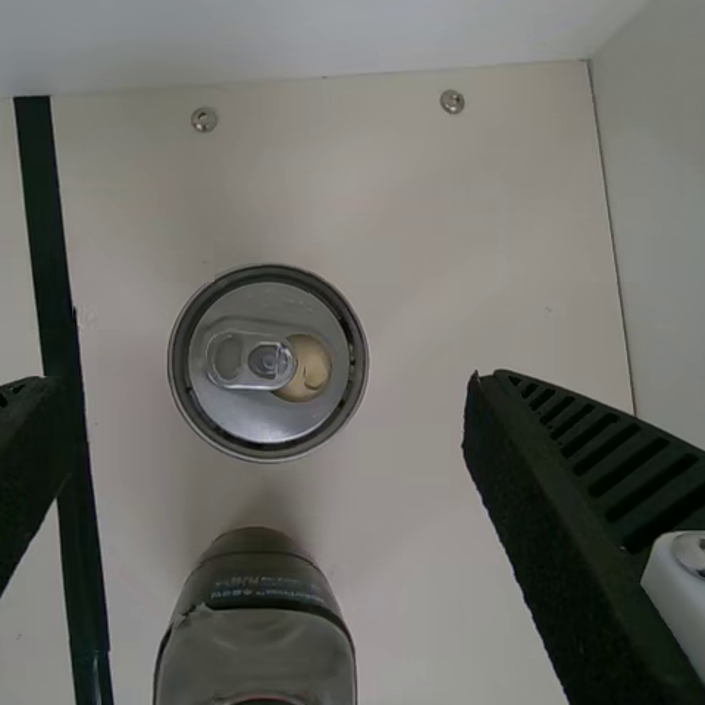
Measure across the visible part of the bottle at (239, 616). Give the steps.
Actual span ≈ 5.6 cm
Endpoints: (172, 616), (340, 616)
Span in pixels = 340 − 172 = 168 px
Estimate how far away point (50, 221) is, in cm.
30.1
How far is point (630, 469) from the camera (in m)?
0.082
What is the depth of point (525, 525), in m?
0.087
